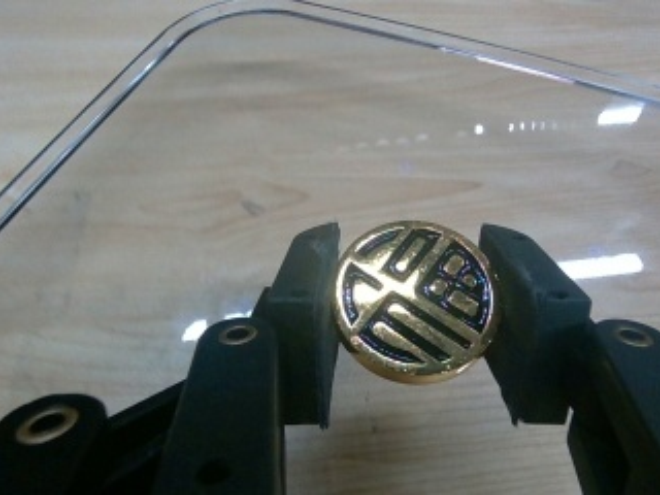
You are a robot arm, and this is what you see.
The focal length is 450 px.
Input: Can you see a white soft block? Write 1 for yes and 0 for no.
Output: 0
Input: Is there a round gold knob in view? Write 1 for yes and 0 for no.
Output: 1
